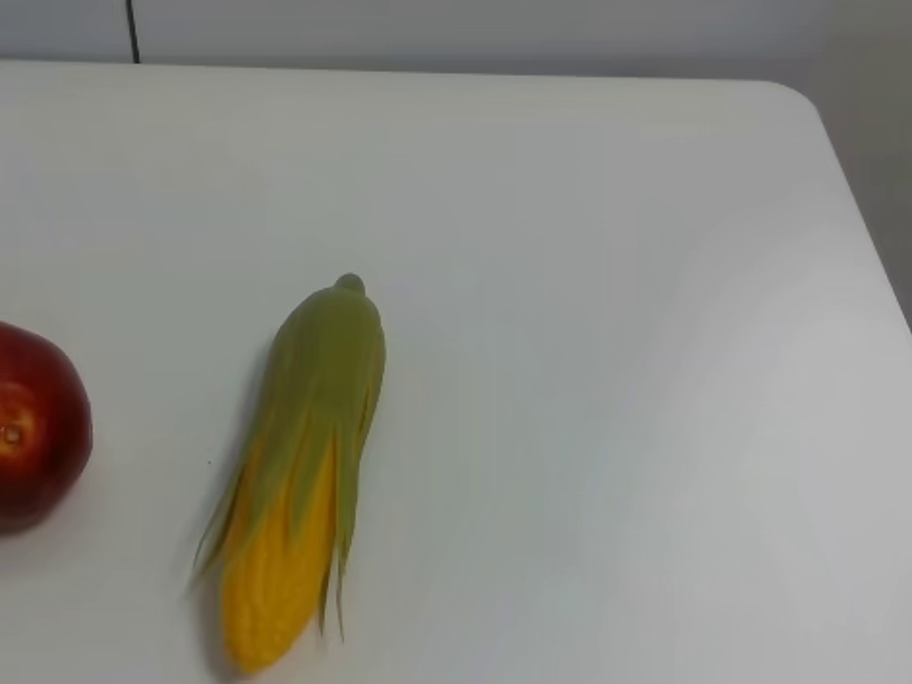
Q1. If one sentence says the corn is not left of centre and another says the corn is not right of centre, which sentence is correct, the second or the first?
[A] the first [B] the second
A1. [B] the second

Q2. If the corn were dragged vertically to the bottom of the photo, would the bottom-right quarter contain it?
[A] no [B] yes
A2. [A] no

